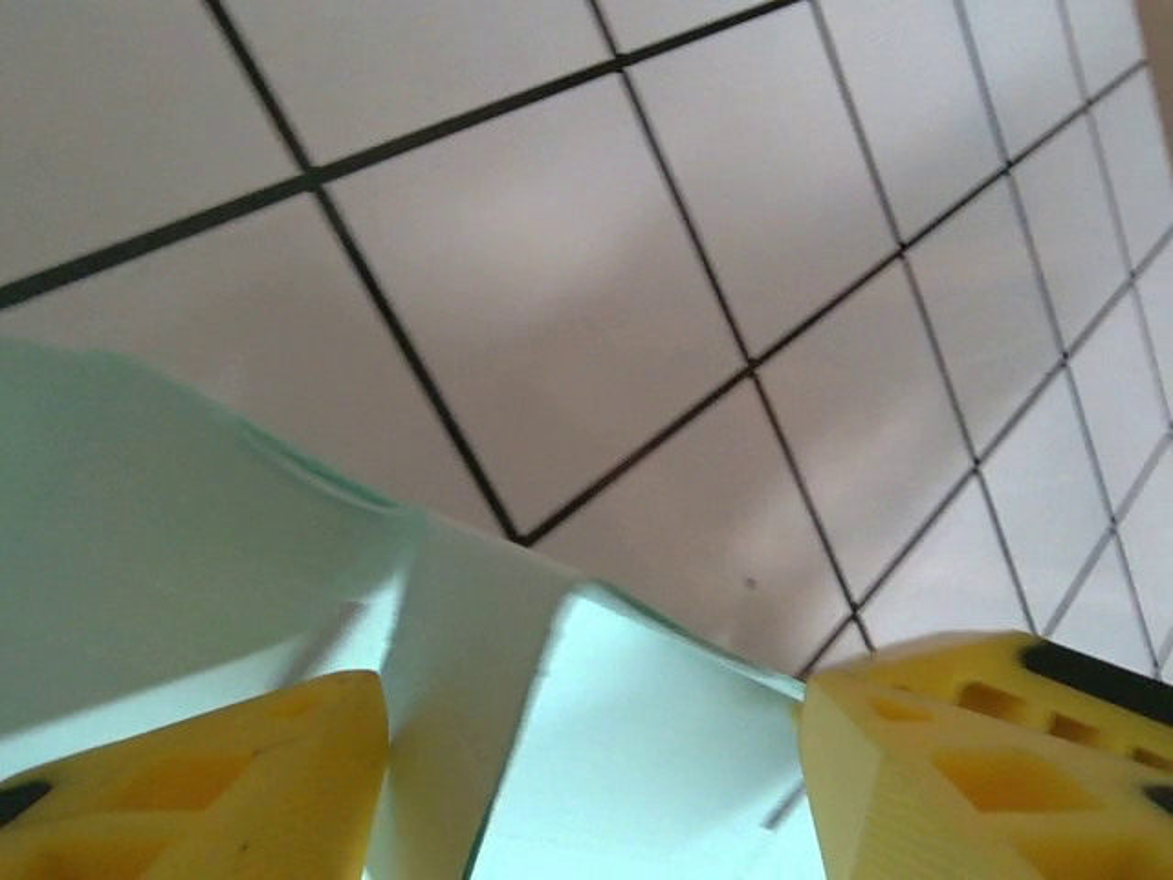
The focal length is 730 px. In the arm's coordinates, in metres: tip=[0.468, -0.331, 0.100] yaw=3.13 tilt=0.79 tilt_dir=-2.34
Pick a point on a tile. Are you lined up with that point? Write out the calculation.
Tile: pixel (783, 202)
Going straight down, the gripper lands at: (382, 620)
Gap right in the image ~ 0.137 m
Gap up in the image ~ 0.128 m
Image right, in the arm's axes = (cos(yaw), sin(yaw)) = (cos(3.13), sin(3.13)) = (-1.000, 0.012)
Image up, in the arm's axes = (-sin(yaw), cos(yaw)) = (-0.012, -1.000)
Move = gap right * image right + gap up * image up = 0.137 * (-1.000, 0.012) + 0.128 * (-0.012, -1.000) = (-0.139, -0.126) m
Goal = tip + move = (0.468, -0.331) + (-0.139, -0.126) = (0.329, -0.457) m
Length of the move = sqrt((-0.139)**2 + (-0.126)**2) = 0.188 m
Lined up (within 0.02 m)? 0.188 >= 0.02, so no
